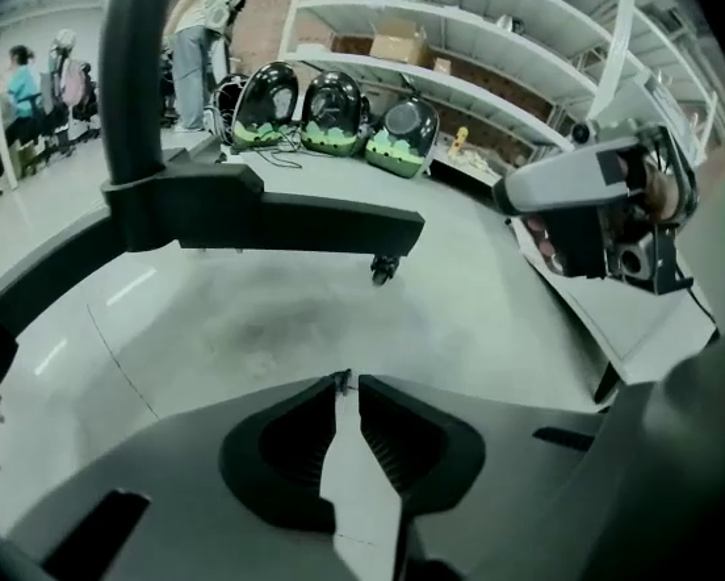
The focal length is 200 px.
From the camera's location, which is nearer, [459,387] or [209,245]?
[209,245]

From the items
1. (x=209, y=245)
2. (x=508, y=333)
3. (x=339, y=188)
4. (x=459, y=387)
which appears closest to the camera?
(x=209, y=245)

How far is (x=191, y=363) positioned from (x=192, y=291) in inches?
3.78

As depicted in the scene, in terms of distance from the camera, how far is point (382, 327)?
0.812 ft

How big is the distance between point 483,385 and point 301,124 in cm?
120.7

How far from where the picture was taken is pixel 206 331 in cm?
17.1

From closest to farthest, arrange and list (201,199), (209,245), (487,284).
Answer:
(201,199)
(209,245)
(487,284)

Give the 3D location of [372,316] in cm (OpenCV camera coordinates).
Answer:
(1.3, 3.3, 25.5)

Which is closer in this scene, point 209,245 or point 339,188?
point 209,245

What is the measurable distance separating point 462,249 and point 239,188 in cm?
51.7

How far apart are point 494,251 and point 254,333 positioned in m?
0.68

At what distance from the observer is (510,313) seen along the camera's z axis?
35.8cm

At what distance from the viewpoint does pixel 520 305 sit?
39.1cm

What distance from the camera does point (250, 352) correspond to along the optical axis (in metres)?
0.17

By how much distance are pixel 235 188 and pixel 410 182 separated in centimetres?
96.3

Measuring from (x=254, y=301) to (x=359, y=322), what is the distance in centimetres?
13.0

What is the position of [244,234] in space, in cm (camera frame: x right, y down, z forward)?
(-10.4, -4.9, 15.4)

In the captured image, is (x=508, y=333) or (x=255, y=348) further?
(x=508, y=333)

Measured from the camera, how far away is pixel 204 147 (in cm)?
25.8

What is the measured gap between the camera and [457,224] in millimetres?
636

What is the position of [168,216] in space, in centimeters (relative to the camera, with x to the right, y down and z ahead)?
(-16.0, -6.1, 11.5)

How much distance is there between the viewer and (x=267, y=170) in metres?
0.54

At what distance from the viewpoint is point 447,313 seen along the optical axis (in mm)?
302
